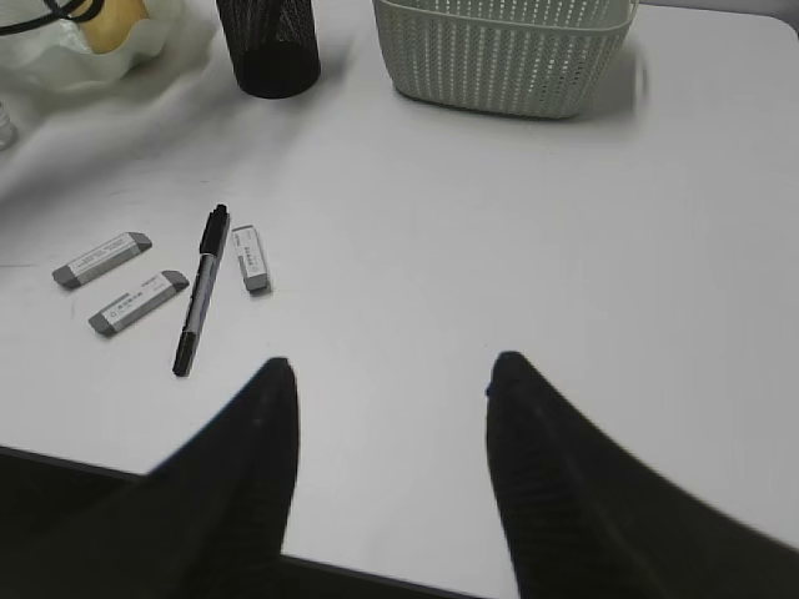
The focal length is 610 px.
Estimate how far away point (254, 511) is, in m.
0.09
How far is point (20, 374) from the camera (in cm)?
35.9
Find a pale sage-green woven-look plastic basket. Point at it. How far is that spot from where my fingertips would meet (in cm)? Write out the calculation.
Where the fingertips would meet: pixel (396, 405), depth ≈ 12.1 cm
Pale sage-green woven-look plastic basket: pixel (508, 56), depth ≈ 44.3 cm
Forward = object depth - fingertip depth = 44.3 - 12.1 = 32.2 cm
Right of the fingertips ≈ 7.8 cm
Down from the fingertips ≈ -18.4 cm
Distance = √(forward² + right² + down²) = √(32.2² + 7.8² + (-18.4)²) = 37.9 cm
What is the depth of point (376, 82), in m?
0.52
